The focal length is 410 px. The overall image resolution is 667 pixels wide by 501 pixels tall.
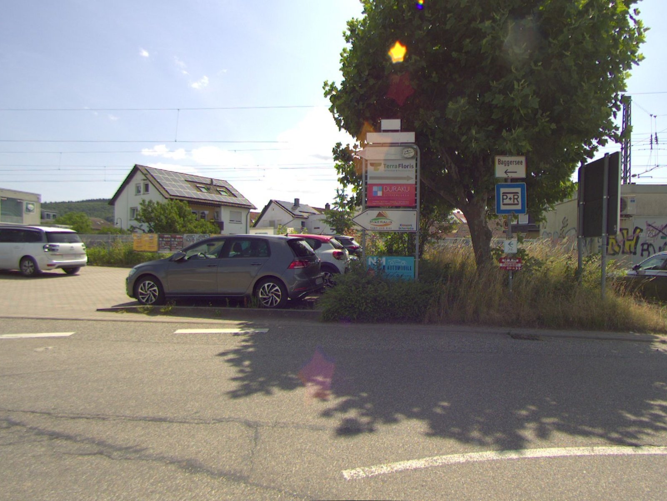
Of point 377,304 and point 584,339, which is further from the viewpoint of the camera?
point 377,304

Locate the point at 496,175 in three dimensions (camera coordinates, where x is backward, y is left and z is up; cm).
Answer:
(-794, -323, 141)

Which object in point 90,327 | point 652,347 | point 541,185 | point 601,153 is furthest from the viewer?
point 541,185

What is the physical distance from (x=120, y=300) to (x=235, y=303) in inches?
124

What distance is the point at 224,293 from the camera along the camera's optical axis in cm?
823

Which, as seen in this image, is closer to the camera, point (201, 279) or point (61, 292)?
point (201, 279)

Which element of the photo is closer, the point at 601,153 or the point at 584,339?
the point at 584,339

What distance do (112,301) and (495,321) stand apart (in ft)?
26.1

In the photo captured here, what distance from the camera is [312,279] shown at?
27.2 ft

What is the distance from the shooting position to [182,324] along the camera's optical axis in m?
7.18

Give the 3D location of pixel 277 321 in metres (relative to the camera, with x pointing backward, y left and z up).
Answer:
(-7.47, 1.01, -1.22)

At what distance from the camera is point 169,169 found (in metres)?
52.4

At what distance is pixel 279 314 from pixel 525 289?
183 inches

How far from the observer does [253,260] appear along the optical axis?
8.02m

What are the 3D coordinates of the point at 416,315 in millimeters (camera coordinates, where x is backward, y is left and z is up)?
(-7412, -1529, -1146)

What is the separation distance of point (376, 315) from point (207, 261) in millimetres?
3502

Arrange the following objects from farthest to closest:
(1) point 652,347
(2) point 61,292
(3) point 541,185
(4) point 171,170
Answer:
(4) point 171,170, (2) point 61,292, (3) point 541,185, (1) point 652,347

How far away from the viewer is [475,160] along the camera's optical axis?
29.8 ft

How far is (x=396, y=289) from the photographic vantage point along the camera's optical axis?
8050 millimetres

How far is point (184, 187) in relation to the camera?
49277 mm

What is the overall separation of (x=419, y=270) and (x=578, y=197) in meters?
3.73

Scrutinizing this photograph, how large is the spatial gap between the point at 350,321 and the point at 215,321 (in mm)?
2471

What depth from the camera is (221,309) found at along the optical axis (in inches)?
305
